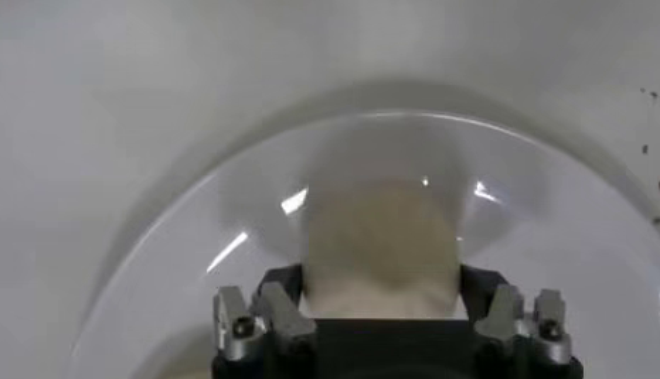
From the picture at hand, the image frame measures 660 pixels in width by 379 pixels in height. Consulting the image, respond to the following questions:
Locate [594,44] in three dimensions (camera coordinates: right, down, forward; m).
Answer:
(0.149, -0.082, 0.247)

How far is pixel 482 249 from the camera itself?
0.779ft

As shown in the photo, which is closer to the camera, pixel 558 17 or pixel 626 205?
pixel 626 205

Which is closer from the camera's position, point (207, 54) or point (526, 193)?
point (526, 193)

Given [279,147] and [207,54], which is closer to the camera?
[279,147]

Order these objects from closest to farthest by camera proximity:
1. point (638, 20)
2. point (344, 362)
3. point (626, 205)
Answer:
point (344, 362)
point (626, 205)
point (638, 20)

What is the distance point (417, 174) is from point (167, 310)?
138mm

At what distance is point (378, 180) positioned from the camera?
0.231 meters

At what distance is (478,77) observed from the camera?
24.8cm

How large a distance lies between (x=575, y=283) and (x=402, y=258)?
3.64 inches

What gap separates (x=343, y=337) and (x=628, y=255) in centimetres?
15.8

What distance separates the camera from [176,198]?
249 millimetres

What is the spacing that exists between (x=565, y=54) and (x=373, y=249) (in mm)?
154

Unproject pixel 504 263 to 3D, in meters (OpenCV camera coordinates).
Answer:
(0.091, 0.039, 0.238)

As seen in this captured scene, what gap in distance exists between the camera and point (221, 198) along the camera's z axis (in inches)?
8.97

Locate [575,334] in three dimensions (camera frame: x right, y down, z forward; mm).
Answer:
(128, 76, 237)

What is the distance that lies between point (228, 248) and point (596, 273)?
0.186 meters

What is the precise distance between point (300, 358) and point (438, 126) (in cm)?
12.8

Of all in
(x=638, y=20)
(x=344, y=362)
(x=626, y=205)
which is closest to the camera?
(x=344, y=362)

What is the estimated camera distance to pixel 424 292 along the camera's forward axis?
8.95 inches

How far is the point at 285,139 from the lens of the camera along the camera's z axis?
0.225m

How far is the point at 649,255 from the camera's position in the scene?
0.219 m

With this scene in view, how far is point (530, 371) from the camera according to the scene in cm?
14.4
